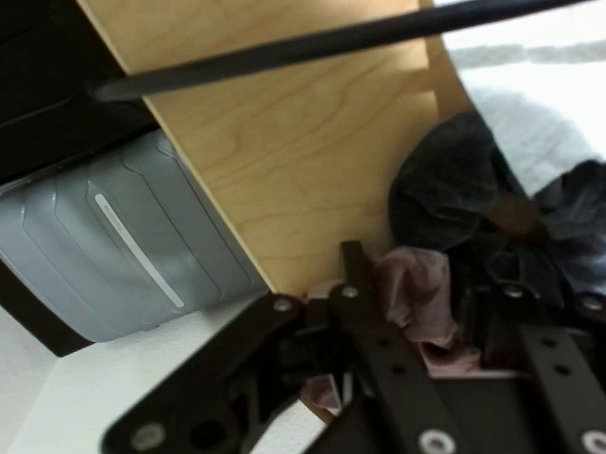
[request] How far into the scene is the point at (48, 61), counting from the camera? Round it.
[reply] About 25 in
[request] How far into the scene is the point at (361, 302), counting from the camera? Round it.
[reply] About 5 in
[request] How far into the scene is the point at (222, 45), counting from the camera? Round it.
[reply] About 5 in
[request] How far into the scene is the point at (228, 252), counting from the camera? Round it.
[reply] About 33 in
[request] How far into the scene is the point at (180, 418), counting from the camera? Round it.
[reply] About 3 in
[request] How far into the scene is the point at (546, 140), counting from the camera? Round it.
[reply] About 5 in
